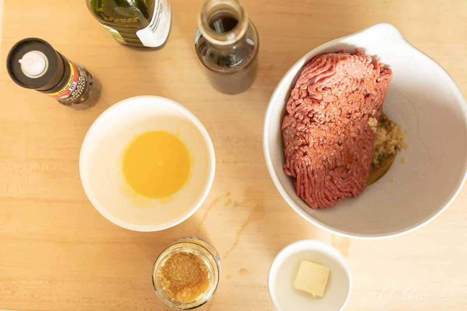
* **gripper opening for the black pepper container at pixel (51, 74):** 4.3 cm
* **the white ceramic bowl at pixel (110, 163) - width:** 14.6 cm
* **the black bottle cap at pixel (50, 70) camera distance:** 54.7 cm
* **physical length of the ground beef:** 15.9 cm
